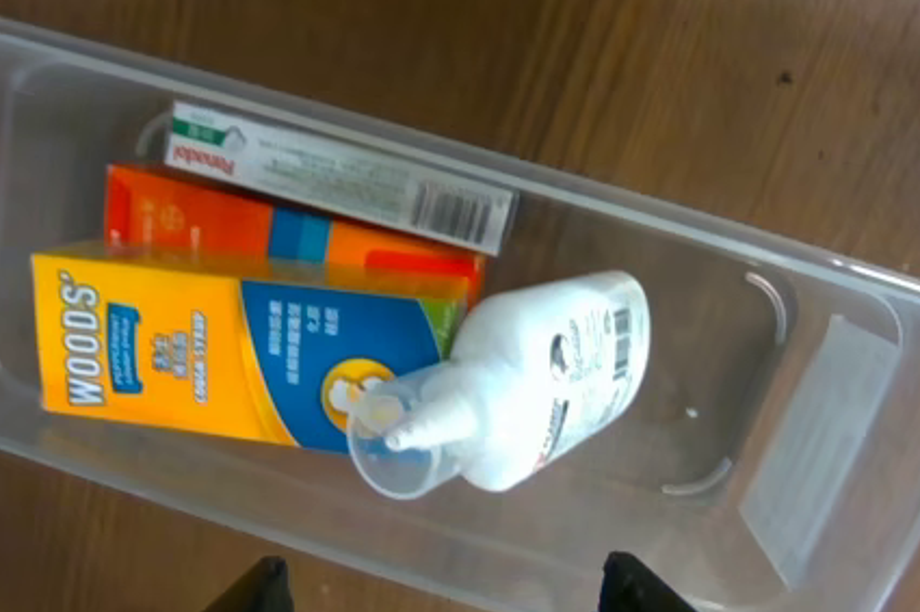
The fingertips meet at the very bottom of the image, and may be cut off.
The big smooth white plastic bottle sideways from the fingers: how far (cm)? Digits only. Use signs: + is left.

-0.8

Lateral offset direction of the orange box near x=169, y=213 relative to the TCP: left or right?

left

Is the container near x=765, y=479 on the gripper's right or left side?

right

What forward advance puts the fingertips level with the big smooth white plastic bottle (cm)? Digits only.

9.9

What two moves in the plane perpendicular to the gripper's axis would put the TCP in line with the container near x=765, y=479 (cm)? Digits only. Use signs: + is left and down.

[-12.6, 10.1]

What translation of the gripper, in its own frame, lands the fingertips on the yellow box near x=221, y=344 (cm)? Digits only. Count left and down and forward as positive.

[7.5, 2.9, 13.4]

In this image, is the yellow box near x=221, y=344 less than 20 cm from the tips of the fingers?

Yes.

